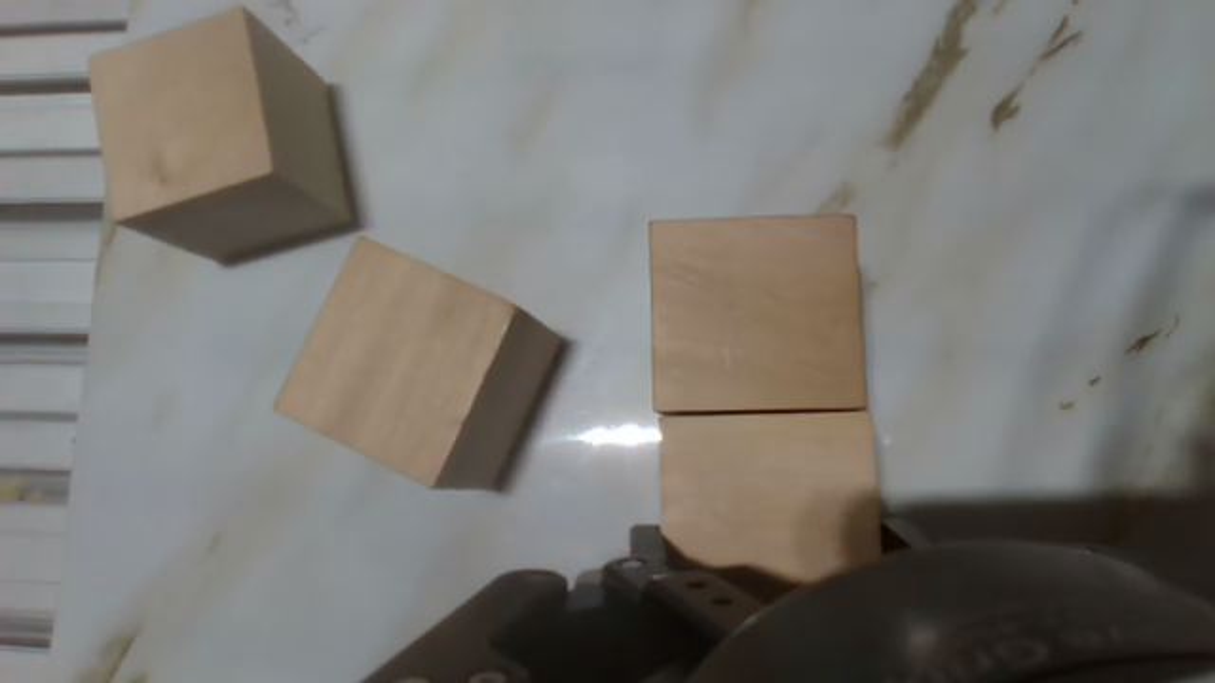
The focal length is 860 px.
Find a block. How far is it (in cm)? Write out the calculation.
Pixel: (771, 498)
Edge pixels: (660, 502), (879, 496)
Span in pixels = √((879 - 660)² + (502 - 496)²) = 219 px
True span ≈ 5.0 cm
Distance from the camera = focal length · true span / span in pixels = 860 · 5.0 / 219 = 19.6 cm
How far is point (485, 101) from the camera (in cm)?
27.7
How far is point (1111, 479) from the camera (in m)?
0.235
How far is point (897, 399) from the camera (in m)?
0.245
